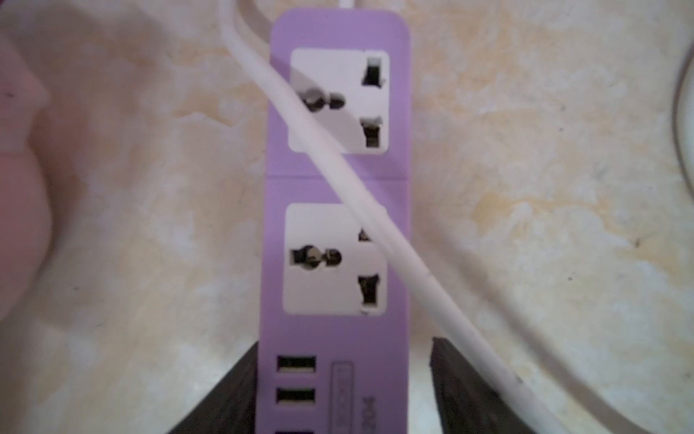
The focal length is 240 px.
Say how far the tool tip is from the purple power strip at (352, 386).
2.3cm, roughly.
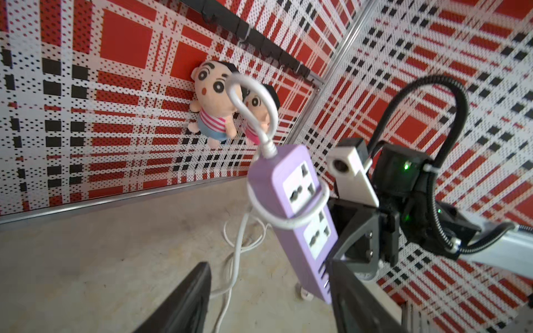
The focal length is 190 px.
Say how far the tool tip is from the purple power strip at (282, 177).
6.5cm, roughly.
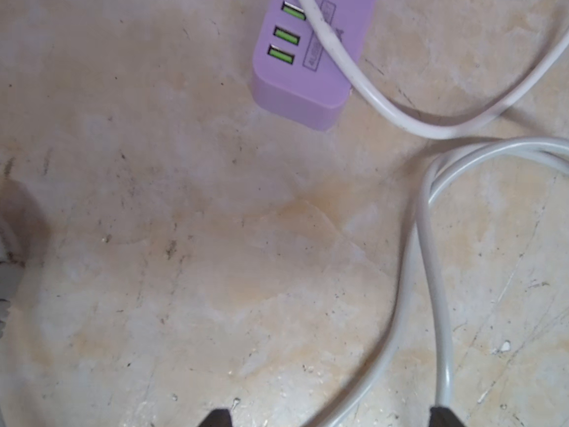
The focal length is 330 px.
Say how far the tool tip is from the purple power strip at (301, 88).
13.7cm, roughly.
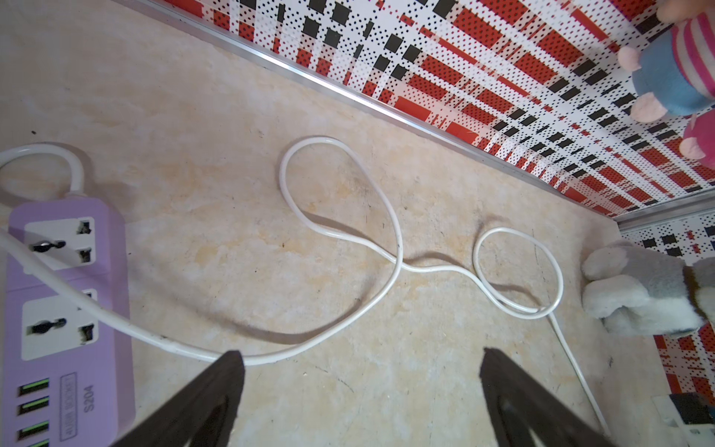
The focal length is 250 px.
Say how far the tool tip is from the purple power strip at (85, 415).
19.4cm, roughly.
